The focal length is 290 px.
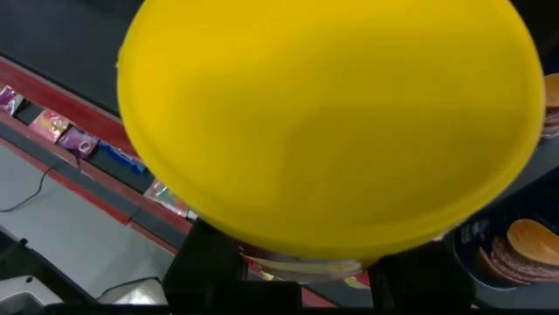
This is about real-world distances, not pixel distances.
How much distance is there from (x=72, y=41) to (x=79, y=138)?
1.556ft

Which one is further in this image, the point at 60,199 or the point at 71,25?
the point at 60,199

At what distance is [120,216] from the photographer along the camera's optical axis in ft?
3.649

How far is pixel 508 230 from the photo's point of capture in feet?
0.650

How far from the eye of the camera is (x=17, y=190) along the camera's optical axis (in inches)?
49.06

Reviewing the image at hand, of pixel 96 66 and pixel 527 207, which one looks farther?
pixel 96 66

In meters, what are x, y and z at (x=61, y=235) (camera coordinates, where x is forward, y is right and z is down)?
(1.144, -0.858, 0.305)

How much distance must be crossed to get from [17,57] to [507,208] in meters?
0.569

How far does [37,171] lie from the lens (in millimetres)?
1277

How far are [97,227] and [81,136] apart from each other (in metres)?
0.516

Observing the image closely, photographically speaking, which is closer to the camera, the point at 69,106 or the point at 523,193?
the point at 523,193

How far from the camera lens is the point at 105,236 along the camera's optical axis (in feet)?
3.704

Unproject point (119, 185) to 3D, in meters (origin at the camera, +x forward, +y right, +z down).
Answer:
(0.751, -0.413, 0.071)

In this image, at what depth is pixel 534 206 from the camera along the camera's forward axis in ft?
0.605

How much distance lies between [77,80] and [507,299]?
19.90 inches

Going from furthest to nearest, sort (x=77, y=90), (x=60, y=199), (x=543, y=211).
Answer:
(x=60, y=199), (x=77, y=90), (x=543, y=211)

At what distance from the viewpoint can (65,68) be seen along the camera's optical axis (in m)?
0.374

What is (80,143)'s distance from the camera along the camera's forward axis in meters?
0.783

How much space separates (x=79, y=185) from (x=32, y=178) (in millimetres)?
283

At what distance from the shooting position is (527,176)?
0.294 m

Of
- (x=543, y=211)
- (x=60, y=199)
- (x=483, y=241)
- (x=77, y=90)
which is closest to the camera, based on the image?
(x=543, y=211)

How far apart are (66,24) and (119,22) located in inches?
2.97

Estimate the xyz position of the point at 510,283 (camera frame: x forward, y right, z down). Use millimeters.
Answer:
(217, 176, 94)
